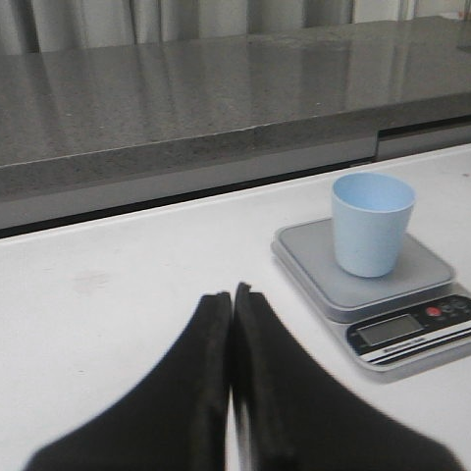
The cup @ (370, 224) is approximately 7 cm in width.
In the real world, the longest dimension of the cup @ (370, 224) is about 10 cm.
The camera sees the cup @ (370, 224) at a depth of 43 cm.
